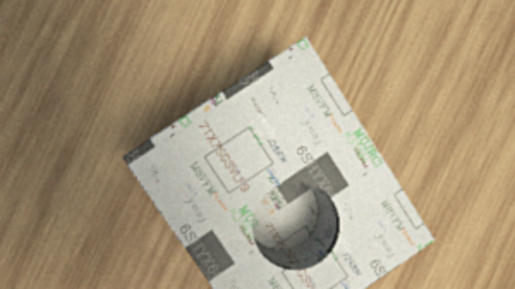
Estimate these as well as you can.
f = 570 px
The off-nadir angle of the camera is 5°.
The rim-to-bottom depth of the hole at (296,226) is 5 cm.
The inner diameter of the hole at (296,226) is 4 cm.
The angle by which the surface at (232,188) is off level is 0°.
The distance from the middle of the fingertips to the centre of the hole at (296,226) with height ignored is 3 cm.
